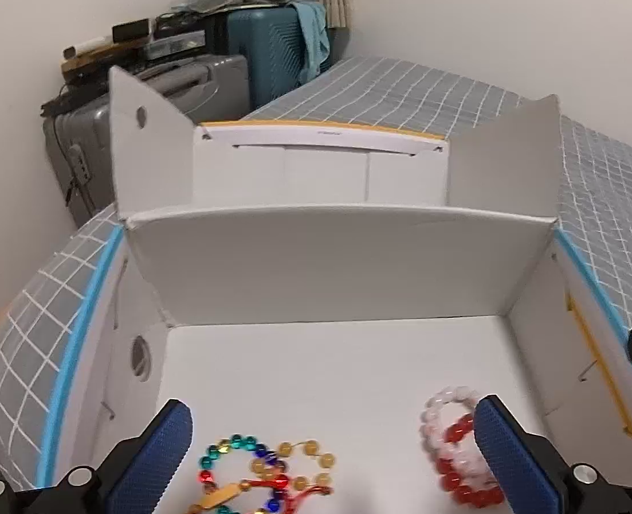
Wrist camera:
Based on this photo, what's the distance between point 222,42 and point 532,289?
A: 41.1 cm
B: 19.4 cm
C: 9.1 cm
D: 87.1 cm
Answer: D
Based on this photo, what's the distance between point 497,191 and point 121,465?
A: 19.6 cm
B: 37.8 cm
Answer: B
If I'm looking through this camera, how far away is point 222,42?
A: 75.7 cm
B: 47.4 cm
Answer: A
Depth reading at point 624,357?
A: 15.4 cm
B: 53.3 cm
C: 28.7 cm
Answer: A
